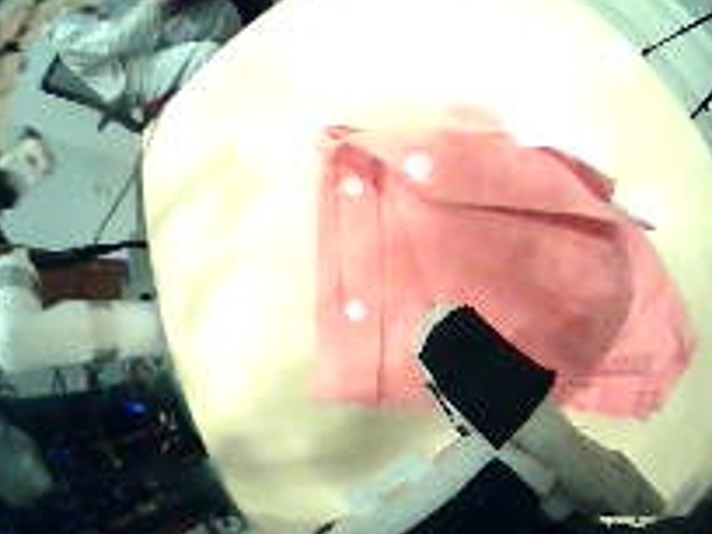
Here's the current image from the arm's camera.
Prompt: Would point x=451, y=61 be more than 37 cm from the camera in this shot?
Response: no

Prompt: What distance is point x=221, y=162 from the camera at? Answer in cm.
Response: 33 cm

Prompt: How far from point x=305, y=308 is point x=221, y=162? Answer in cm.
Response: 24 cm

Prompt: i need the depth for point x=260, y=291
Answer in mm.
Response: 292 mm

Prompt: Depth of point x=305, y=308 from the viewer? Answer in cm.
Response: 27 cm

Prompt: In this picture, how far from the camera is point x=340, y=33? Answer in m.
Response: 0.27 m

